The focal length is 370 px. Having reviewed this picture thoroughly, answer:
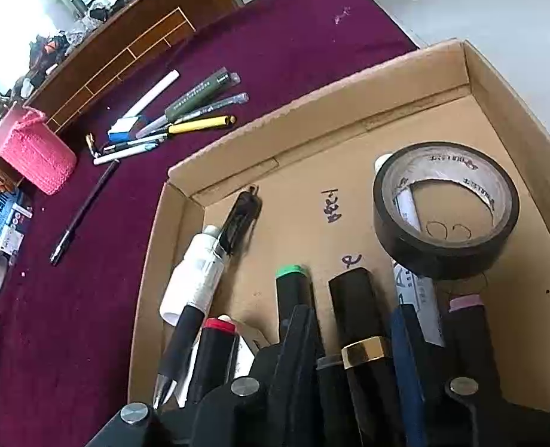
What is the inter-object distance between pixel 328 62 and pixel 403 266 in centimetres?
22.1

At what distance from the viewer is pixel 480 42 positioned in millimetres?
1269

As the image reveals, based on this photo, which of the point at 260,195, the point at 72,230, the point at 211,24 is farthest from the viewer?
the point at 211,24

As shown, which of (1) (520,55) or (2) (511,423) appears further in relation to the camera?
(1) (520,55)

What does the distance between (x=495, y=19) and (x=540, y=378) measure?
184.1 cm

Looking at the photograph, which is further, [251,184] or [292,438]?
[251,184]

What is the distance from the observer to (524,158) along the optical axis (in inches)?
5.09

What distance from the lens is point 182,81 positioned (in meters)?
0.442

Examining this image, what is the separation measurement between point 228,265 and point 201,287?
2.8cm

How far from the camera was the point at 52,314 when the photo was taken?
32.1cm

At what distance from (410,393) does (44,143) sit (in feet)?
1.790

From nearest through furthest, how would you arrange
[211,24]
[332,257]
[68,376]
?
[332,257] → [68,376] → [211,24]

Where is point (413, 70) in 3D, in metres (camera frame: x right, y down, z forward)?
(0.071, -0.082, 0.173)

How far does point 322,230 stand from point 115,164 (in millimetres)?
311

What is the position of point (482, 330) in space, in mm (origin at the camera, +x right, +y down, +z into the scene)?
(68, 37, 106)

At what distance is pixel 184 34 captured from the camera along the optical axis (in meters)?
1.032

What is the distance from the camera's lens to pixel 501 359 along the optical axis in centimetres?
10.8

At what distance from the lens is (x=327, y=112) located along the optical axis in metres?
0.199

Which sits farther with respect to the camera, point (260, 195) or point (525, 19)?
point (525, 19)

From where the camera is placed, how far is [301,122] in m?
0.206

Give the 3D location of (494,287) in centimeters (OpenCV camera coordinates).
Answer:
(8.5, 2.5, 12.3)

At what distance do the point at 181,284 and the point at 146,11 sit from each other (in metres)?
1.072

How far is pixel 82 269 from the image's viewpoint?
32.6cm
